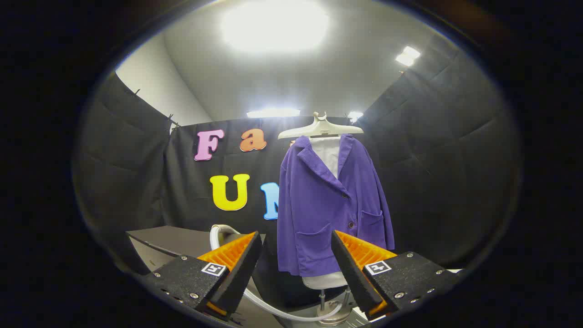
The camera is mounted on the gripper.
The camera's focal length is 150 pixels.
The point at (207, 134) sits 117.0 centimeters from the camera.
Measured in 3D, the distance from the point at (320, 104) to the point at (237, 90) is 149.8 centimeters.
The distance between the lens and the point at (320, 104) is 249.1 centimeters.
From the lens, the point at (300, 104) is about 244.8 centimeters away.
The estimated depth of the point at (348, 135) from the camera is 61.2 centimeters.
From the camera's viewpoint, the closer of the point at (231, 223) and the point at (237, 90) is the point at (231, 223).
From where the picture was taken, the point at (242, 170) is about 110.8 centimeters away.
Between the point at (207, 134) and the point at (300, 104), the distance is 184.3 centimeters.
